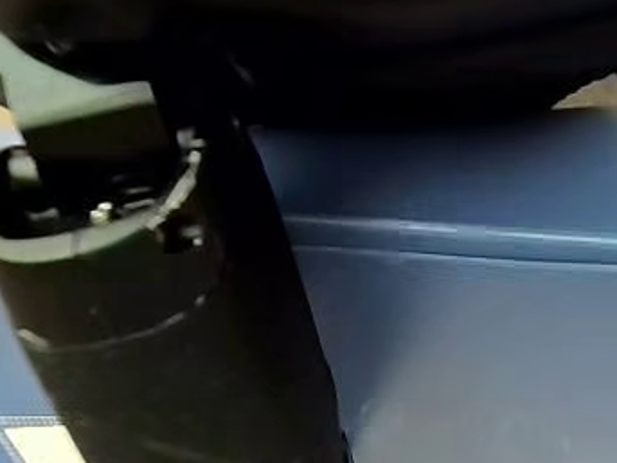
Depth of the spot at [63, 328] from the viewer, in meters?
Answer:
approx. 0.062 m
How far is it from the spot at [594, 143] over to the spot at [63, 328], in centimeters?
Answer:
approx. 8.2 cm
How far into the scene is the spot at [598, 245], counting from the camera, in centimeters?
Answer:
approx. 7.7 cm
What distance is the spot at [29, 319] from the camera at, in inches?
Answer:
approx. 2.4 in
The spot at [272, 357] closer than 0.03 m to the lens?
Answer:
no
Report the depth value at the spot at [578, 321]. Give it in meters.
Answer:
approx. 0.081 m
